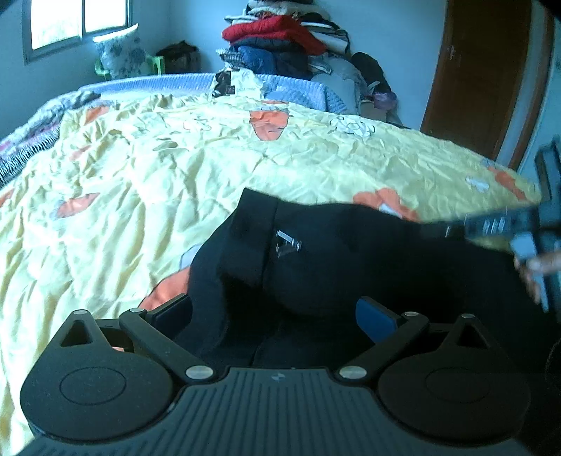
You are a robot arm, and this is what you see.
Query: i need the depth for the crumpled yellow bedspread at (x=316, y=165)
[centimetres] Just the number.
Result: 37.0
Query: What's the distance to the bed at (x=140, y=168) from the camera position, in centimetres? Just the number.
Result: 33.4
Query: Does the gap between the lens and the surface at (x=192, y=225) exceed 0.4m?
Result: No.
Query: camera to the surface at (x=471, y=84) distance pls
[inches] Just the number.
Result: 58.1
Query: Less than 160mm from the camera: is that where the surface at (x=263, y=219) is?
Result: No.
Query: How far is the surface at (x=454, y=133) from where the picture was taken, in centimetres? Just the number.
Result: 183.1
